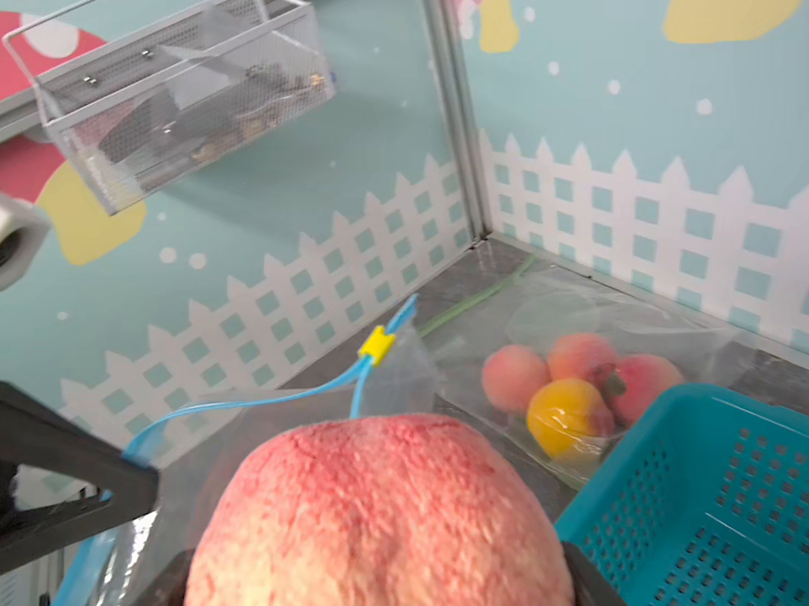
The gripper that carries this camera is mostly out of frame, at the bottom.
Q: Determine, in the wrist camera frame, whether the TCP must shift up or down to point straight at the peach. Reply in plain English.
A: Go up to aim at the peach.
